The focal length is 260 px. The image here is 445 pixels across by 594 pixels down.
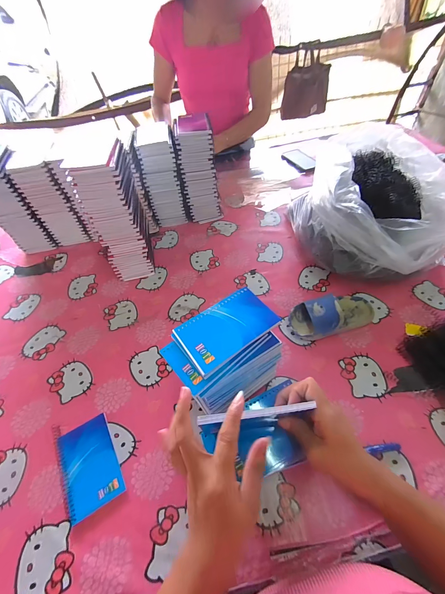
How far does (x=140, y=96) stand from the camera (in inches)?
53.26

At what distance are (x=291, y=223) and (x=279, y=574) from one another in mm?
717

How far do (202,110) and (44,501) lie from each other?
128.1cm

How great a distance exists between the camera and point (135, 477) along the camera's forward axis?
1.318 feet

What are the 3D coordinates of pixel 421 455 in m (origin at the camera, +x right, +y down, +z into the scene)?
(0.304, 0.243, 0.392)

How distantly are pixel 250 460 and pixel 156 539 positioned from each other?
231 mm

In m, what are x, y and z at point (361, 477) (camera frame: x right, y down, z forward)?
(0.144, 0.187, 0.267)

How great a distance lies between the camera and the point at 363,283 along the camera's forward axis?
1.958ft

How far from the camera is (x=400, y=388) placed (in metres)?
0.45

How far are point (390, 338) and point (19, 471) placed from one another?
70.8cm

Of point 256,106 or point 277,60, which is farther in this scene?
point 277,60

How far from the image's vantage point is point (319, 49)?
4.603 ft

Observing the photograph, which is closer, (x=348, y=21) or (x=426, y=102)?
(x=348, y=21)

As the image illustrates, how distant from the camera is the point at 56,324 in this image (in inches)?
23.56

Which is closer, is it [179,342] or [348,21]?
[179,342]

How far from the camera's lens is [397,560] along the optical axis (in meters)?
0.32

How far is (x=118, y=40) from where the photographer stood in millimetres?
1188

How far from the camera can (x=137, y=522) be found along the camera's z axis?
0.37 m

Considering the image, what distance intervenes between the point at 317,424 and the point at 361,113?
7.130ft

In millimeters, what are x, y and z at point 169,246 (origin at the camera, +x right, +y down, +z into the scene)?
(-154, -148, 747)

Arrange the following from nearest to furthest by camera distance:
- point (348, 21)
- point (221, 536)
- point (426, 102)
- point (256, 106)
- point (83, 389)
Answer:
point (221, 536) < point (83, 389) < point (256, 106) < point (348, 21) < point (426, 102)

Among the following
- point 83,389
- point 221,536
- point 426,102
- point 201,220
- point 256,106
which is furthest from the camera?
point 426,102

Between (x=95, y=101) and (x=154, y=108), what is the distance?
0.52 meters
